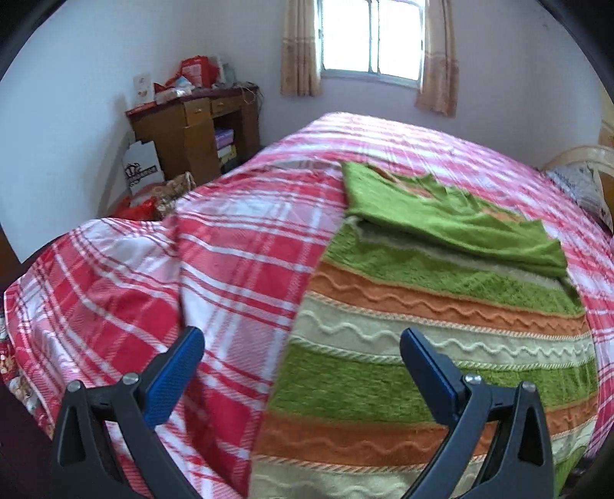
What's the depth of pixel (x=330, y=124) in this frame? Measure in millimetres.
861mm
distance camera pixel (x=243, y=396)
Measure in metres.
0.150m
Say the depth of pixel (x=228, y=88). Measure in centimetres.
151.0cm
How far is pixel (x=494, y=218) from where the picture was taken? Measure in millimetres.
269mm
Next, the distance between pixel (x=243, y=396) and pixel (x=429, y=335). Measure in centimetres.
15.4cm
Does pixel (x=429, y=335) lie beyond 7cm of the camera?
yes
